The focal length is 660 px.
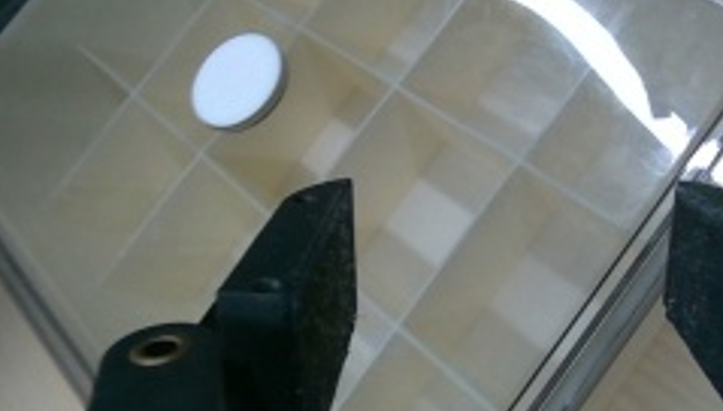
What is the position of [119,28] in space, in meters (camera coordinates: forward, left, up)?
(0.304, 0.105, 0.078)

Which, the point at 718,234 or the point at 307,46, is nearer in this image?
the point at 718,234

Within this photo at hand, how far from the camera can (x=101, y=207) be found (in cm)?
27.7

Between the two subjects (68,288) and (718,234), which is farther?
(68,288)

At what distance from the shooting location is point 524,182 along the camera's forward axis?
0.201 meters

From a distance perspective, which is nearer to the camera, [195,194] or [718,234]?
[718,234]

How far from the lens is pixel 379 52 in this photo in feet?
0.832

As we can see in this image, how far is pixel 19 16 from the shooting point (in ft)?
1.019

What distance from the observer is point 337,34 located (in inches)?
10.30

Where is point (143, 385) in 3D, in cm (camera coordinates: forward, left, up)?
(6.8, 2.1, -1.8)

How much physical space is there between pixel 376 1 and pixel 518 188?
0.104 meters

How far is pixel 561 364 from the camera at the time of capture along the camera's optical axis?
5.68 inches

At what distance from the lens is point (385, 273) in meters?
0.234

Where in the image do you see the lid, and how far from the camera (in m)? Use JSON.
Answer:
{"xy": [422, 101], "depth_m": 0.229}

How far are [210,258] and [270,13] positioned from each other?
0.339 feet

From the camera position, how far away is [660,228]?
0.144 metres

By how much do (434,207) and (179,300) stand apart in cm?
10.5

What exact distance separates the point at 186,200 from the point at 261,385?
0.647 ft
